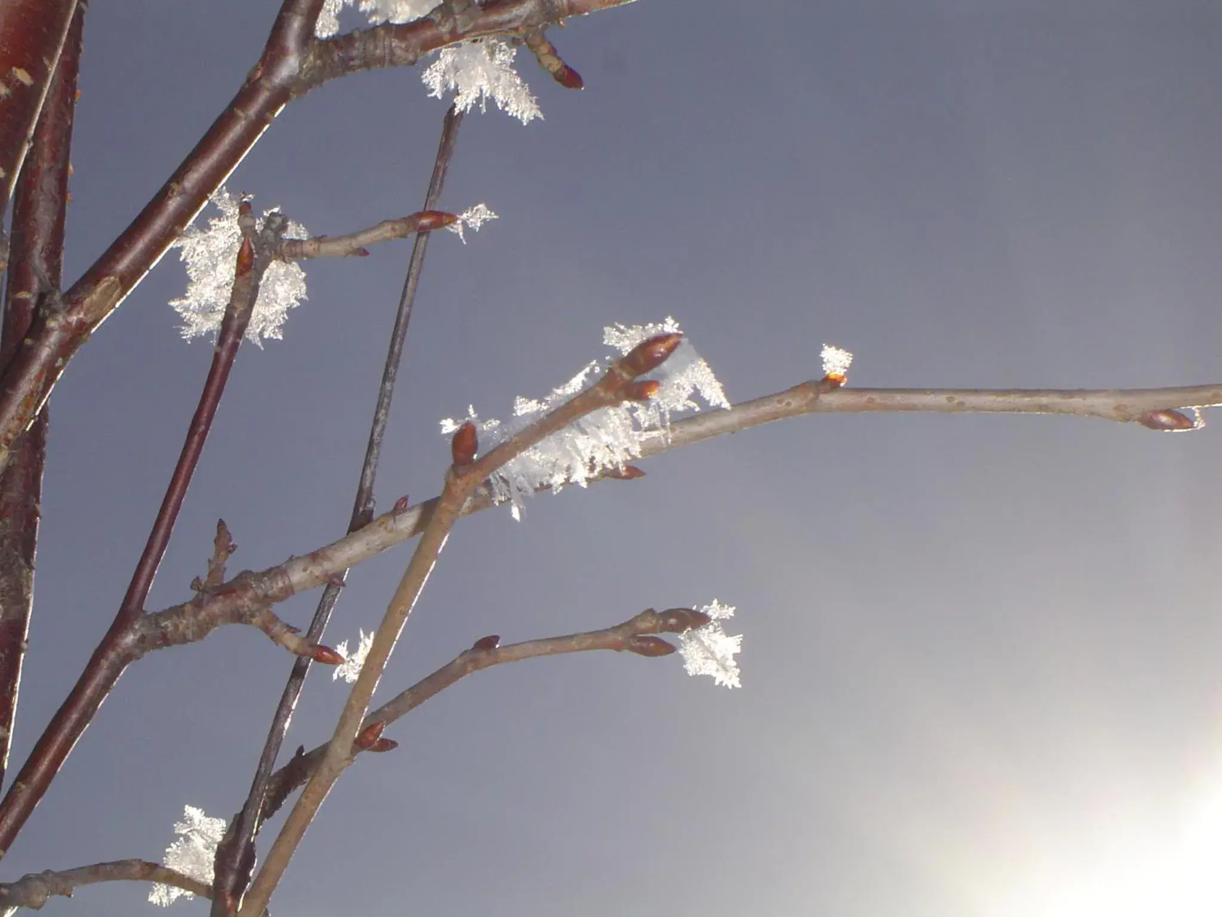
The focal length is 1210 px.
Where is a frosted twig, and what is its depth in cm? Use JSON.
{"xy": [477, 663], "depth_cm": 20.5}
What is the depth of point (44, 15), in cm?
16.5
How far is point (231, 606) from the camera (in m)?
0.207
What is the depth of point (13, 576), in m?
0.201
